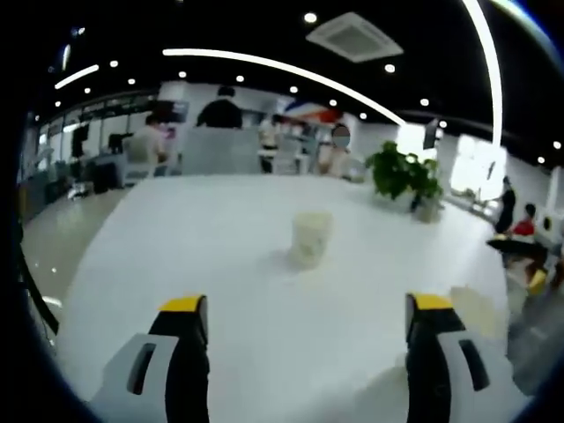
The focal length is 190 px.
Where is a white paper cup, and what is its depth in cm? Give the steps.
Location: (312, 226)
Edge pixels: (293, 237), (328, 241)
Size in the image = √((328 - 293)² + (241 - 237)²) = 35 px
Physical size ≈ 5.7 cm
Distance = focal length · physical size / size in the image = 190 · 5.7 / 35 = 30.9 cm
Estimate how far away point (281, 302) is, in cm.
23.4
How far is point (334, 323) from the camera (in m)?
0.210
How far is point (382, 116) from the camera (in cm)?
551.7
